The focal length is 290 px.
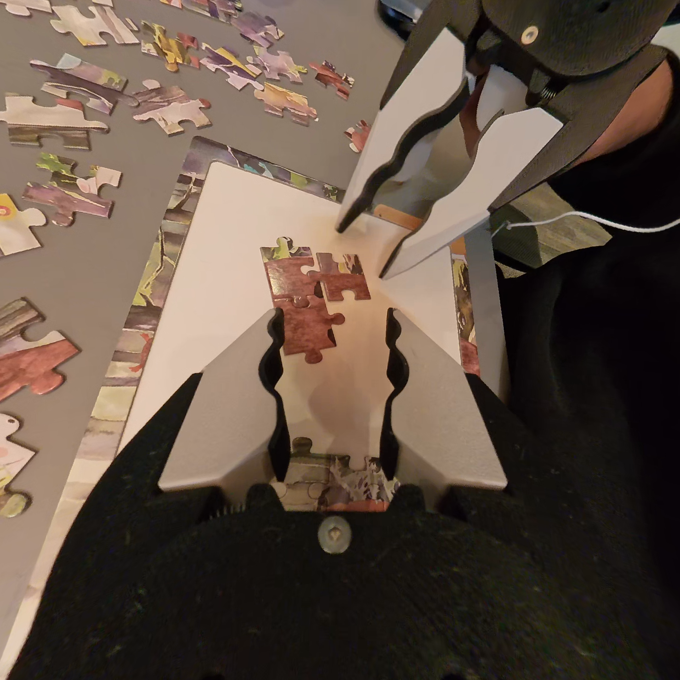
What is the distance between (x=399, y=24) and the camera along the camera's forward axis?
32.3 cm

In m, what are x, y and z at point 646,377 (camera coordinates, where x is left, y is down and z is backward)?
(-0.175, 0.021, -0.163)

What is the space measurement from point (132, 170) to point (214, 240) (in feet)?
0.191

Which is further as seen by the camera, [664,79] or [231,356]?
[664,79]

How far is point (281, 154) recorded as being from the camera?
204 mm

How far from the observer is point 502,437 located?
0.072 meters

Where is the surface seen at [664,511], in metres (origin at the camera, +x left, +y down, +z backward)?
(-0.160, 0.085, -0.141)

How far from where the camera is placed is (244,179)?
185 mm

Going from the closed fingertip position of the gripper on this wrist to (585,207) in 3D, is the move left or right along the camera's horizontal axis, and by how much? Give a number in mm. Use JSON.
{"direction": "right", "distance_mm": 220}

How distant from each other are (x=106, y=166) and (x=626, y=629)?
34.8 centimetres

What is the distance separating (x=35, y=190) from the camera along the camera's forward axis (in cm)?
13.8

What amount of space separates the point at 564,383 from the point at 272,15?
38.0cm

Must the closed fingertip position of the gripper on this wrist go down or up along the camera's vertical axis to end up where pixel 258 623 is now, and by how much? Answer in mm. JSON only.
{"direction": "down", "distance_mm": 55}

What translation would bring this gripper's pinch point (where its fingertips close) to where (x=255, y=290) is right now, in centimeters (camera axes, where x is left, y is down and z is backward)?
(4.9, -1.4, -1.1)

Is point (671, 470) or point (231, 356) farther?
point (671, 470)

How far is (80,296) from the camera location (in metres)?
0.132

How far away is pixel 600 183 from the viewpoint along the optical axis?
22.6cm

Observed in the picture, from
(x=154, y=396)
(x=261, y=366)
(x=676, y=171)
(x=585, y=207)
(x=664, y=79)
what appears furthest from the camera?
(x=585, y=207)

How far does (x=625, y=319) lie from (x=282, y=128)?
26.8cm

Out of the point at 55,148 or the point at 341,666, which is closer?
the point at 341,666

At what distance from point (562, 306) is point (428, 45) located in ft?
0.622

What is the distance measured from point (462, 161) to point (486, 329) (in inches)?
7.21

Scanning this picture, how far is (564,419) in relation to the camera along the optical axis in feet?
0.576

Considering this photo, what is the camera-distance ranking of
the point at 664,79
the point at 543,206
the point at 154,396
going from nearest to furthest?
the point at 154,396 < the point at 664,79 < the point at 543,206

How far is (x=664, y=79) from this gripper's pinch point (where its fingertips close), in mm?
225

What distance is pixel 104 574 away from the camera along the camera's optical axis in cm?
4.8

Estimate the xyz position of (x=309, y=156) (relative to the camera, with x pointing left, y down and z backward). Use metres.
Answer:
(0.023, -0.137, -0.213)
